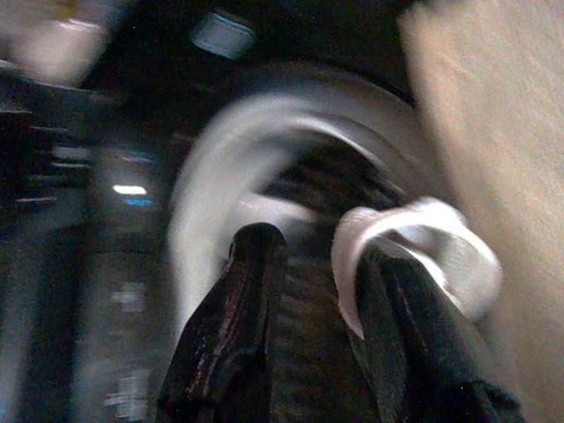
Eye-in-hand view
Q1. whats closer to the camera the point at [226, 23] or the point at [404, 347]
Reply in plain English.
A1. Looking at the point at [226, 23] and the point at [404, 347], what sits nearer the lens is the point at [404, 347].

Q2. The point at [411, 368] or the point at [369, 345]: which one is farther away from the camera? Reply in plain English.
A2. Depth comparison of the point at [411, 368] and the point at [369, 345]: the farther is the point at [369, 345].

Q3. Report the point-to-point distance between the point at [226, 23] and the point at [365, 296]. (Unit: centimetres) A rough figure will do. Reply in plain English.
A3. Going straight from the point at [226, 23] to the point at [365, 296] covers 29 cm.

Q4. How far does the point at [411, 368] sit from the point at [239, 320], in centimetres? A rough figure will do. Reply in plain English.
A4. The distance separating the point at [239, 320] and the point at [411, 368] is roughly 3 cm.

Q5. Tell me which of the point at [105, 27] and the point at [239, 320] sits nearer to the lens. Reply in plain English.
A5. When the point at [105, 27] and the point at [239, 320] are compared by distance to the camera, the closer is the point at [239, 320].

Q6. What depth does the camera see the point at [365, 296] at, in centimetres? A rough figure will do. Reply in plain English.
A6. Relative to the camera, the point at [365, 296] sits at a depth of 9 cm.

Q7. How far from the point at [369, 345] is the point at [404, 347], in centimetres? A rough figure will do. Reply in plain English.
A7. The estimated distance from the point at [369, 345] to the point at [404, 347] is 2 cm.

